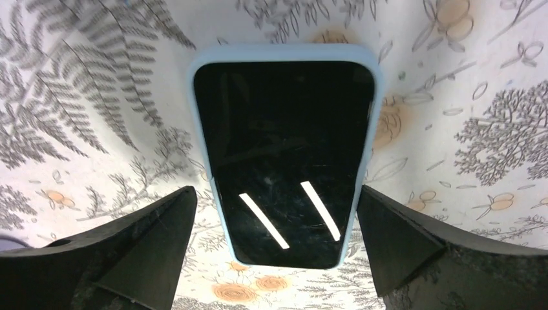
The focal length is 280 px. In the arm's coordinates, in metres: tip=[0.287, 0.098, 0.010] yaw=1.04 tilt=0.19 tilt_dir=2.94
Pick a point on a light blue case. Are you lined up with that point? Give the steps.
Light blue case: at (284, 155)
Going straight down, the gripper lands at: (275, 192)
Offset right in the image: about 0.005 m
Offset up in the image: about 0.029 m
Image right, in the arm's axes = (cos(yaw), sin(yaw)) = (cos(1.04), sin(1.04)) = (0.506, 0.862)
Image up, in the arm's axes = (-sin(yaw), cos(yaw)) = (-0.862, 0.506)
Move = offset right * image right + offset up * image up = 0.005 * (0.506, 0.862) + 0.029 * (-0.862, 0.506) = (-0.022, 0.019) m
Target = tip + move = (0.287, 0.098) + (-0.022, 0.019) = (0.265, 0.117) m
Distance to move = sqrt((-0.022)^2 + 0.019^2) = 0.029 m
Lined up (within 0.02 m)? 0.029 >= 0.02, so no
